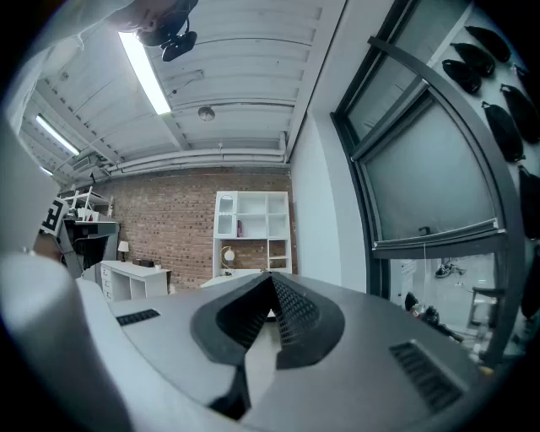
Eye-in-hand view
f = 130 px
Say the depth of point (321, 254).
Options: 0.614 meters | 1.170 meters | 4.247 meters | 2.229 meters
1.170 meters
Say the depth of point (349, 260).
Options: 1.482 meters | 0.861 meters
0.861 meters
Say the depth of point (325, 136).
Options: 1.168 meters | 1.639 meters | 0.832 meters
1.168 meters
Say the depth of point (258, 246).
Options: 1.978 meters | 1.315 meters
1.978 meters
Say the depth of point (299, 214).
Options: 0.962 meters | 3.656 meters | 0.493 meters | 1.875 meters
1.875 meters
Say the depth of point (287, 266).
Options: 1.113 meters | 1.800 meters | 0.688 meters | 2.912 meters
1.800 meters
